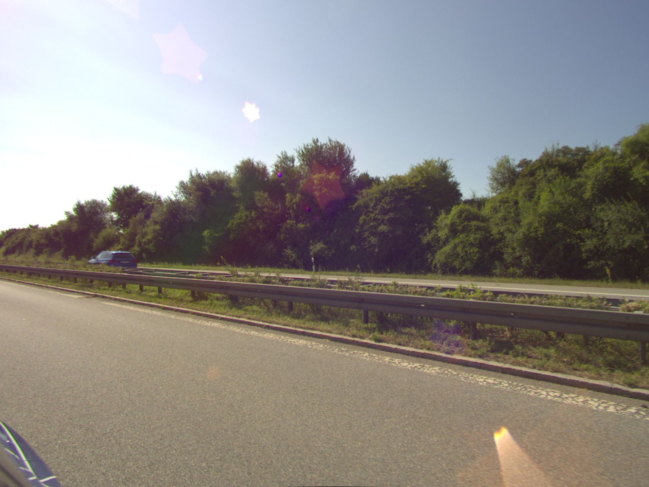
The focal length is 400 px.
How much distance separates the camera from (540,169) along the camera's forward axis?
22.5 m

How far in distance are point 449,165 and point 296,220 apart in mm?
12888

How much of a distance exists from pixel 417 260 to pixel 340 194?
9404mm

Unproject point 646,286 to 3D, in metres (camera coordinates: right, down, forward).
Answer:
(11.38, 1.48, 13.99)

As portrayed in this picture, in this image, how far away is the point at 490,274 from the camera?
20.9 m

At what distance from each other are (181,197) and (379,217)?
1128 inches

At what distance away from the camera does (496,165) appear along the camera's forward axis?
83.2 feet

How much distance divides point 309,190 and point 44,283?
19.2 m

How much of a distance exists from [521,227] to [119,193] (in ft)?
197

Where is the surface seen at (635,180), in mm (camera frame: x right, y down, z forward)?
(14485, -2834, 18410)

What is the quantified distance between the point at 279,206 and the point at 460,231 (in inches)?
780

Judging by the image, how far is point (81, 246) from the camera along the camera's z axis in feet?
235

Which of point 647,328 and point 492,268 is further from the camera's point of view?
point 492,268

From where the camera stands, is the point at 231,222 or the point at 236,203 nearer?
the point at 231,222

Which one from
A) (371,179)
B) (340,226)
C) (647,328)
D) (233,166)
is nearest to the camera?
(647,328)

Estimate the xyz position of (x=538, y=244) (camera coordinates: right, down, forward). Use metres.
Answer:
(9.99, 0.07, 18.61)

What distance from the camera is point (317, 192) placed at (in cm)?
3147

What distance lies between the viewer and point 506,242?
2104cm

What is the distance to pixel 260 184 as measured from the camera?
125 ft

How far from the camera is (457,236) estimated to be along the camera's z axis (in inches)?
886

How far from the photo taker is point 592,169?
19043 millimetres

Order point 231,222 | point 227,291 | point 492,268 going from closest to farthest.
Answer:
point 227,291, point 492,268, point 231,222

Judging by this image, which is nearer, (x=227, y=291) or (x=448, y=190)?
(x=227, y=291)
